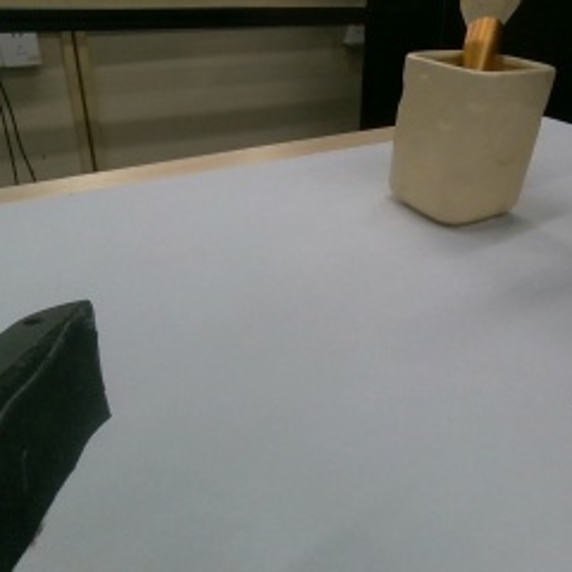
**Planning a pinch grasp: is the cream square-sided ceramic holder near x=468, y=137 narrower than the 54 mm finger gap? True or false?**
False

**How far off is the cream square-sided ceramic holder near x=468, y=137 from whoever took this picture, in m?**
0.340 m

